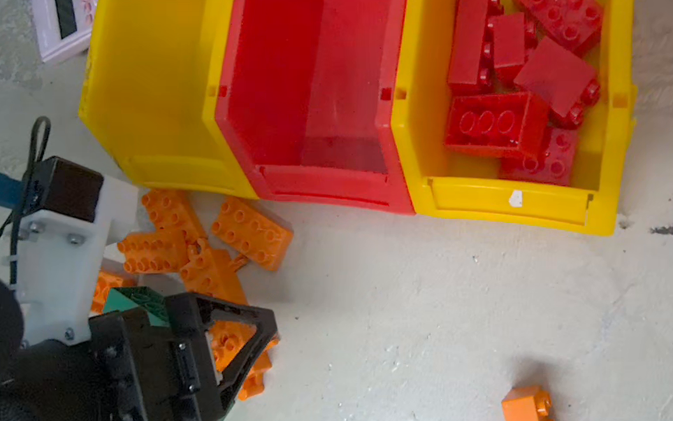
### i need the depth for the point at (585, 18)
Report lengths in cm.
From the viewpoint of this photo, the point at (585, 18) is 26 cm away.

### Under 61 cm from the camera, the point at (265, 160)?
yes

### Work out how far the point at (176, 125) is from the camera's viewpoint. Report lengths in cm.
The depth at the point at (176, 125) is 44 cm.

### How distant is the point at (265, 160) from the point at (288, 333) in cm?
The real-world distance between the point at (288, 333) and the point at (265, 160) is approximately 12 cm.

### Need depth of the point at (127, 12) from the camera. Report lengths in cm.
Looking through the camera, the point at (127, 12) is about 40 cm away.

